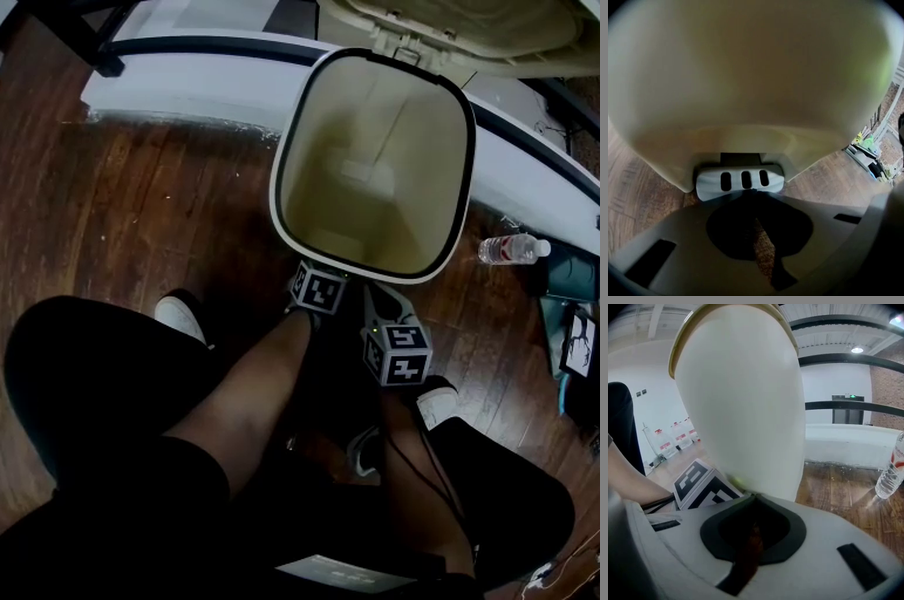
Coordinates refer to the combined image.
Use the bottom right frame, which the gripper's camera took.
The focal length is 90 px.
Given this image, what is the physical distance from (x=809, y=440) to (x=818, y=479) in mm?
184

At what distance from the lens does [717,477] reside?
11.0 centimetres

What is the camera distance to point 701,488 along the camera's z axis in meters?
0.095

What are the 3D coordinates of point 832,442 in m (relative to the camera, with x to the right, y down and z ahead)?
(0.350, -0.043, 0.323)

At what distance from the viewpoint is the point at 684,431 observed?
4.701 feet

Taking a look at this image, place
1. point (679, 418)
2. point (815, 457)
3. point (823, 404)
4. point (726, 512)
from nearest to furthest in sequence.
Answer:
1. point (726, 512)
2. point (823, 404)
3. point (815, 457)
4. point (679, 418)

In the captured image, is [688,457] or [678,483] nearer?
[678,483]

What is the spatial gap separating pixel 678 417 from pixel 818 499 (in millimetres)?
2230

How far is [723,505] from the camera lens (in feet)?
0.268

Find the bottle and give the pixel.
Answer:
(897, 461)

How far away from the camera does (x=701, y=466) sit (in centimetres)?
12.2

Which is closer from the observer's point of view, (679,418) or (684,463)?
(684,463)

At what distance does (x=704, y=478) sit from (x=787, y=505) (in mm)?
103

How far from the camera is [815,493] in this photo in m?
0.273

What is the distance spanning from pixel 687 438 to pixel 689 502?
192.0 centimetres

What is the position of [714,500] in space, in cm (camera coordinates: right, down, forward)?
(-5.5, 6.4, 10.2)

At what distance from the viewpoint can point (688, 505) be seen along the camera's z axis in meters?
0.080

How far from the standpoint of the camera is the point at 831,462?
35.0 cm
